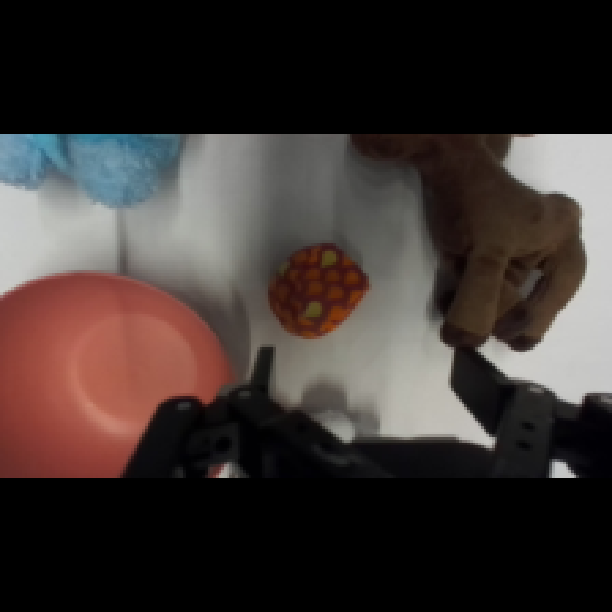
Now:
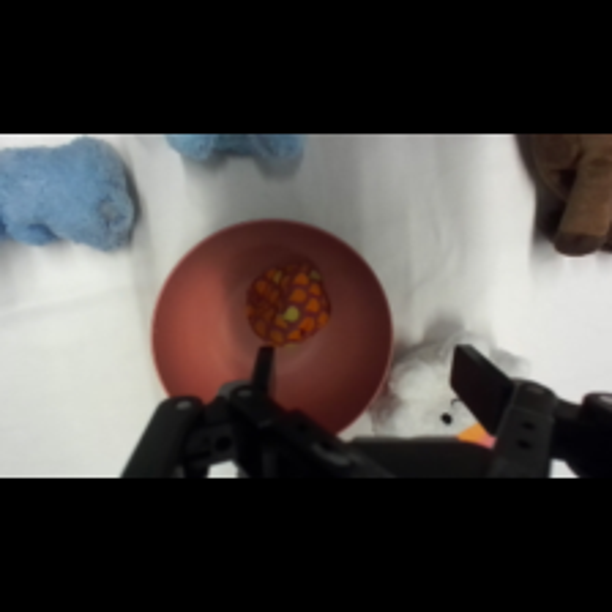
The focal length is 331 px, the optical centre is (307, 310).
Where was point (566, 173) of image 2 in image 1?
[459, 259]
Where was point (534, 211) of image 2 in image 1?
[433, 286]
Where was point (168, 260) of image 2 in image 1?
[12, 290]
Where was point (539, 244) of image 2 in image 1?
[434, 320]
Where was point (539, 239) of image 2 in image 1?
[435, 314]
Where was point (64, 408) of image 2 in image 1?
out of view
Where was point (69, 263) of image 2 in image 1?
out of view
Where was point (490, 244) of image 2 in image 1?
[383, 315]
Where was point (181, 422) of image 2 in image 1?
on the gripper
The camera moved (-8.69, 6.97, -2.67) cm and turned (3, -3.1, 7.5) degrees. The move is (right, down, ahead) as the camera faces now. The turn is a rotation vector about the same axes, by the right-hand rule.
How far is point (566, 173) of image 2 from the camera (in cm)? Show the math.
Same point in image 1: (459, 259)
Lens distortion: small
With the camera's turn undone = (459, 259) rotated by (-3, 3.1, -7.5) degrees = (473, 255)
Disparity in x = 473 − 566 = -93 px
Pixels from centre = 473 − 307 = 166 px
Depth = (focal length × move right − pixels from centre × move ahead) ÷ disparity = (331 × (-8.69) − 166 × (-2.67)) ÷ (-93) = (-2876.39 − (-443.22)) ÷ (-93) = -2433.17 ÷ (-93) = 26.2 cm
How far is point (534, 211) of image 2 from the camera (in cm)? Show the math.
Same point in image 1: (433, 286)
Lens distortion: small
With the camera's turn undone = (433, 286) rotated by (-3, 3.1, -7.5) degrees = (450, 285)
Disparity in x = 450 − 534 = -84 px
Pixels from centre = 450 − 307 = 143 px
Depth = (focal length × move right − pixels from centre × move ahead) ÷ disparity = (331 × (-8.69) − 143 × (-2.67)) ÷ (-84) = (-2876.39 − (-381.81)) ÷ (-84) = -2494.58 ÷ (-84) = 29.7 cm
